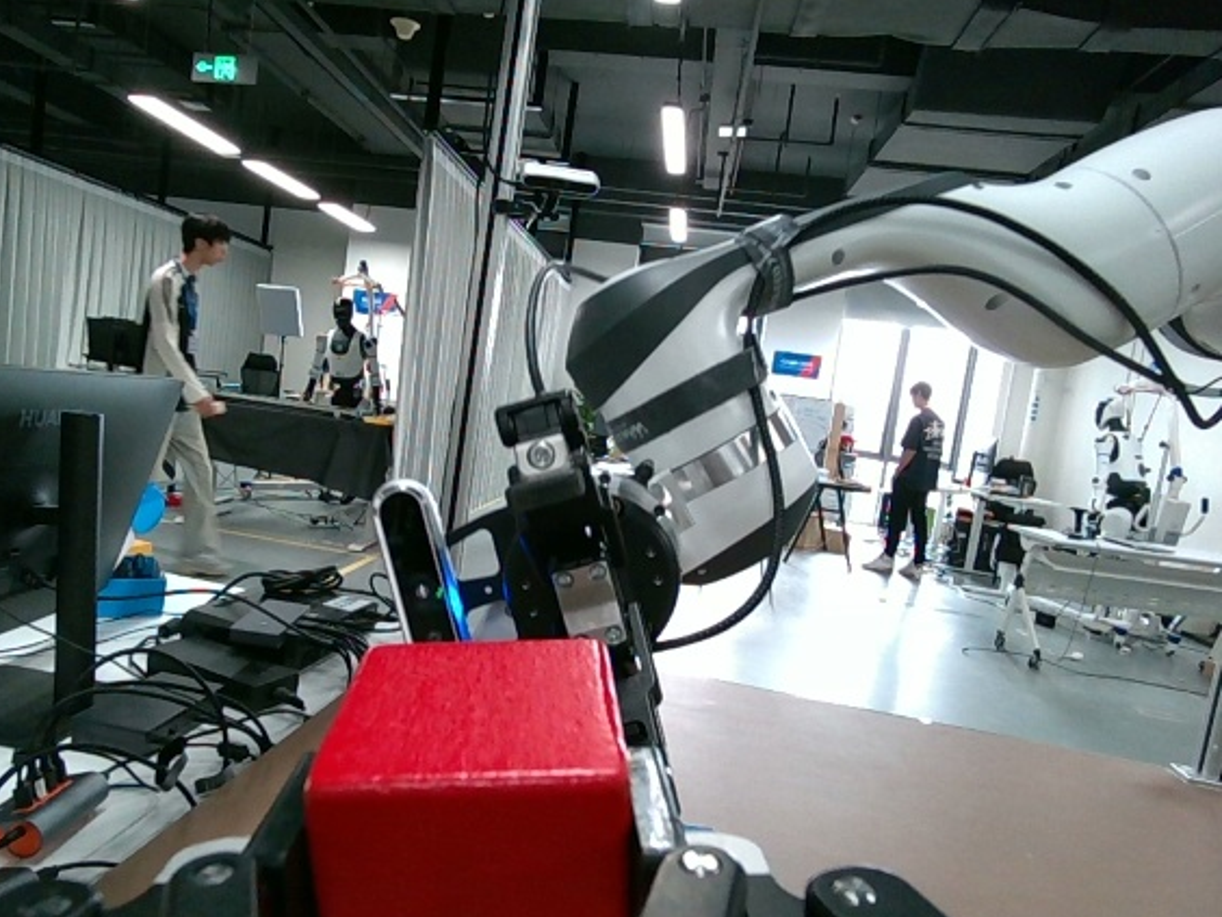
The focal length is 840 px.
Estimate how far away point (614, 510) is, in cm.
38.7
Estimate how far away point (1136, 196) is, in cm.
43.4
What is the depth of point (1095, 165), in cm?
45.7
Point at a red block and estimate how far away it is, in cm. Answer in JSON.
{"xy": [469, 790], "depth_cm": 12.5}
